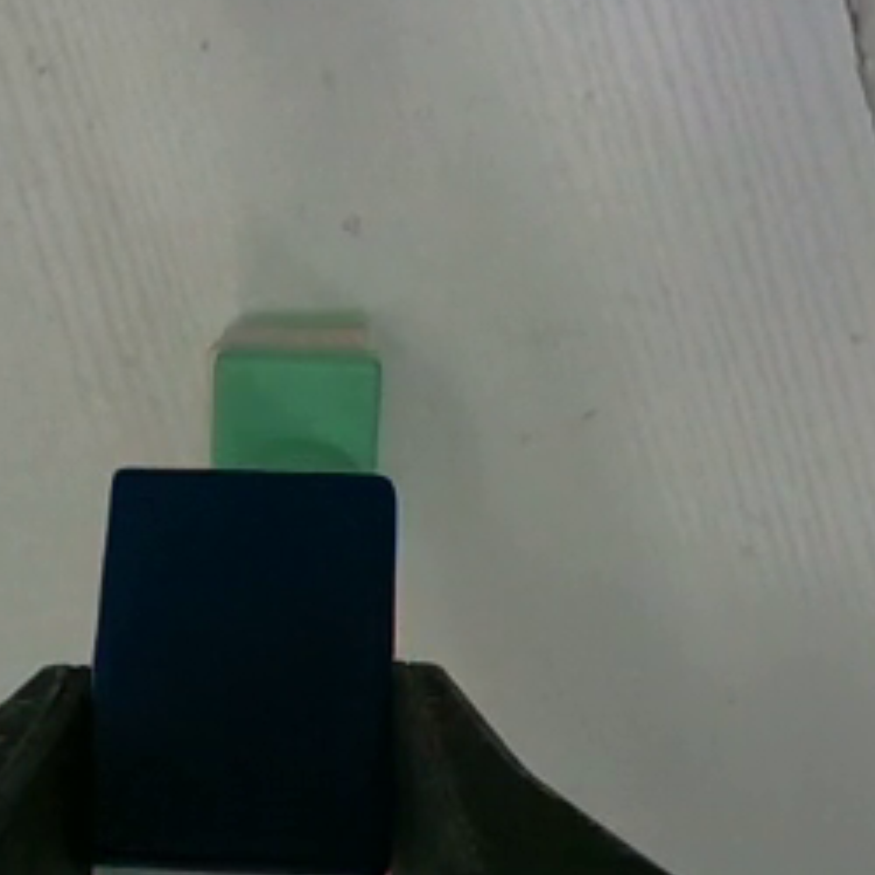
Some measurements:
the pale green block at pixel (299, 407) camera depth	23.8 centimeters
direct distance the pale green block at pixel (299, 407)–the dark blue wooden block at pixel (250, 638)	10.4 centimeters
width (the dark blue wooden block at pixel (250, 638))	3.1 centimeters
